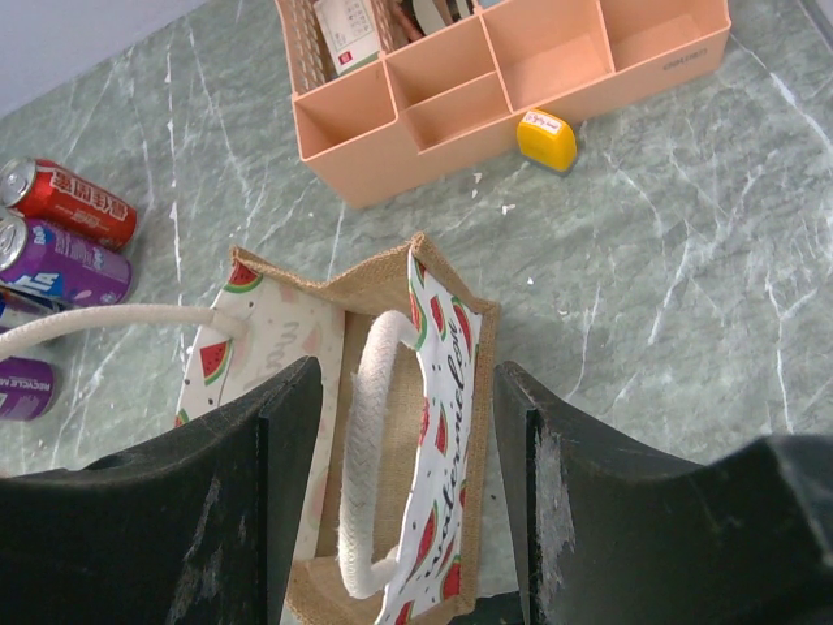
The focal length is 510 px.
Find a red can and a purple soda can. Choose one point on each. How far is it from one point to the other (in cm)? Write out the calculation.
Red can: at (39, 189), depth ≈ 46.9 cm
Purple soda can: at (50, 263), depth ≈ 46.4 cm
Difference across the image ≈ 7.1 cm
Depth difference = 46.9 - 46.4 = 0.5 cm
Total distance = √(difference across the image² + depth difference²) = √(7.1² + 0.5²) = 7.1 cm
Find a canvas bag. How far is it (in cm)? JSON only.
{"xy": [328, 315], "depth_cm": 40.0}
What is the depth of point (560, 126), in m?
0.371
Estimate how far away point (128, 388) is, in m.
0.511
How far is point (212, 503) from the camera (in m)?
0.079
